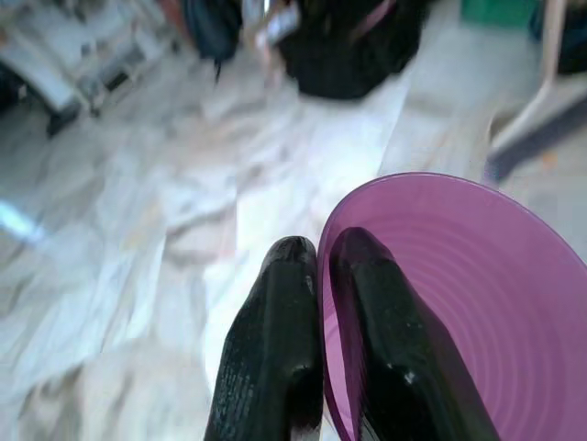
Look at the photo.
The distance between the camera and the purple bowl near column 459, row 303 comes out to 5.0 in.
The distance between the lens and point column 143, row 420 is 33.1 in.
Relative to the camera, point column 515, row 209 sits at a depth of 4.4 in.
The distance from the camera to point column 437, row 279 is 5.0 in.
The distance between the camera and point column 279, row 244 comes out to 3.3 in.
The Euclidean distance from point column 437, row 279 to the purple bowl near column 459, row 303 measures 0.4 in.
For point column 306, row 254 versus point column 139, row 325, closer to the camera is point column 306, row 254.
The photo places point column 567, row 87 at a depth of 36.3 in.
